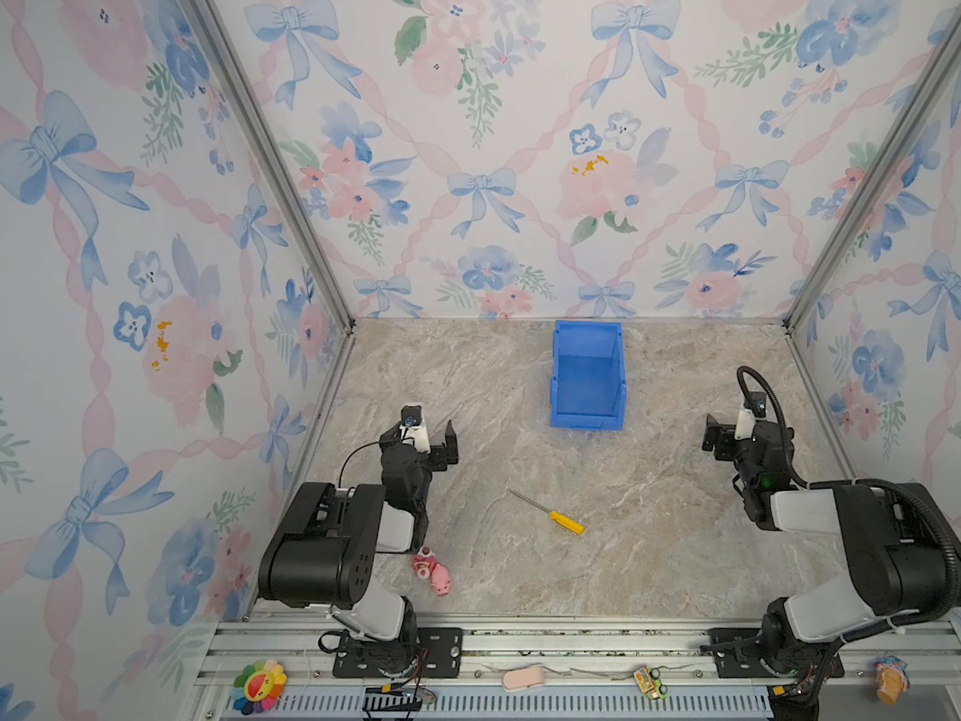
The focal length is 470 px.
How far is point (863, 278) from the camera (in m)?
0.997
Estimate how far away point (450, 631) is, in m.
0.775
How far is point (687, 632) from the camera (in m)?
0.787
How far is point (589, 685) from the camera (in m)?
0.735
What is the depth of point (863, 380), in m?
0.994
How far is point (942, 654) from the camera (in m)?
0.770
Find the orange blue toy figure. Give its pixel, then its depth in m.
(893, 674), 0.711 m
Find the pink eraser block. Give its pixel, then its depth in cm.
(517, 678), 71.8 cm
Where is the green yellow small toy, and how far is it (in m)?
(648, 680), 0.711 m
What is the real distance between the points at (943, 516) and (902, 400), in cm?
49.1
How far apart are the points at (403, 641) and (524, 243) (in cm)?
81.4
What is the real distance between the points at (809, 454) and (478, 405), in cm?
71.7
